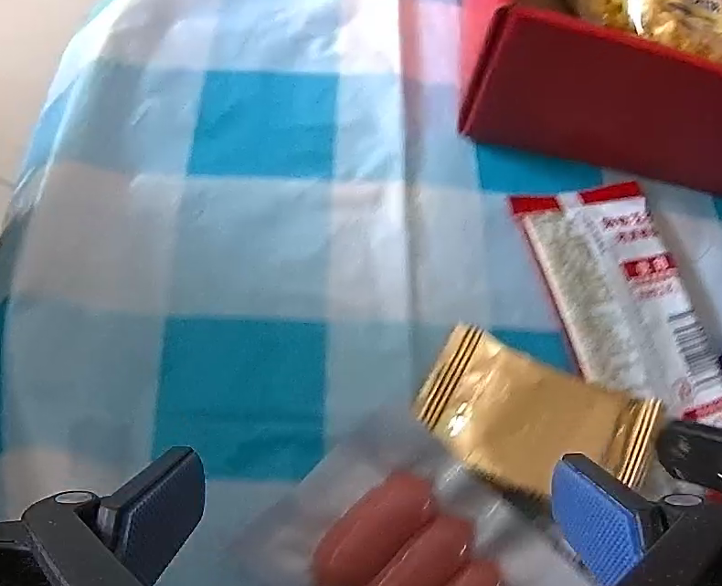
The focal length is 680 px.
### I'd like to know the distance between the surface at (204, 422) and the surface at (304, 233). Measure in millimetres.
~75 mm

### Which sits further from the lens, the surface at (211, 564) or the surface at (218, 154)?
the surface at (218, 154)

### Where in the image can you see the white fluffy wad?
white fluffy wad not found

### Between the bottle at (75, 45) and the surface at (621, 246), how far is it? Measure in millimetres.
not found

